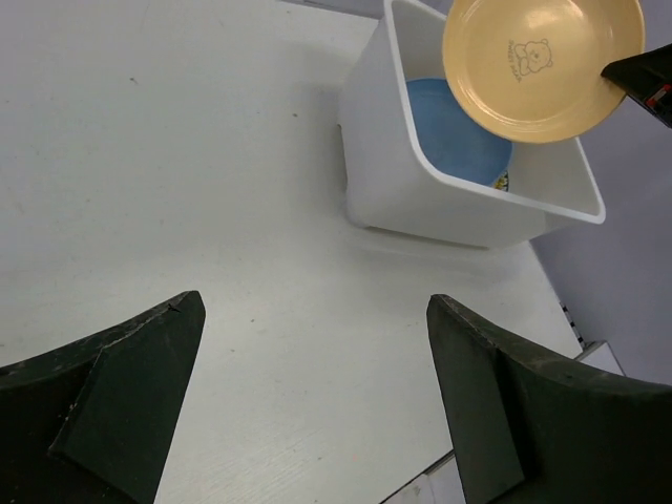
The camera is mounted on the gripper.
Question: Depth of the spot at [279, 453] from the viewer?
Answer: 15.6 inches.

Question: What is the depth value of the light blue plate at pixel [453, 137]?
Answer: 21.6 inches.

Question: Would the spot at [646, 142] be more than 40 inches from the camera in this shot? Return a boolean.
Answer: False

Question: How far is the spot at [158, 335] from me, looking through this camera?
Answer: 4.5 inches.

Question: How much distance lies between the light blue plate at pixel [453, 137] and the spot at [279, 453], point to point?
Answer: 17.2 inches.

